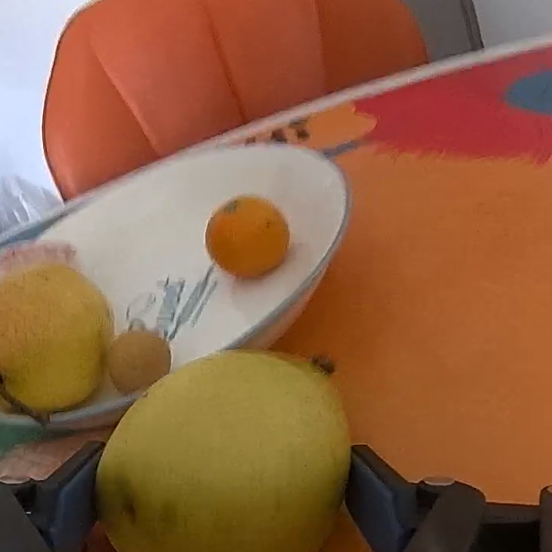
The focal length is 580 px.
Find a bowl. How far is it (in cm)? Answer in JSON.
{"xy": [138, 236], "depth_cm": 32.7}
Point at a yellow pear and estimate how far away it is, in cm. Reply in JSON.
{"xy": [223, 473], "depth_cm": 11.0}
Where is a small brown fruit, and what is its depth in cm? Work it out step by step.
Location: (138, 358)
Edges: (109, 373), (168, 343)
Apparent size = sqrt((168 - 109)**2 + (373 - 343)**2) = 66 px
Physical size ~ 2.6 cm
Depth = focal length * physical size / apparent size = 580 * 2.6 / 66 = 22.8 cm
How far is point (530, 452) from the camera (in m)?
0.152
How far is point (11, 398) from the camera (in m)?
0.191
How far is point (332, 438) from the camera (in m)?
0.120
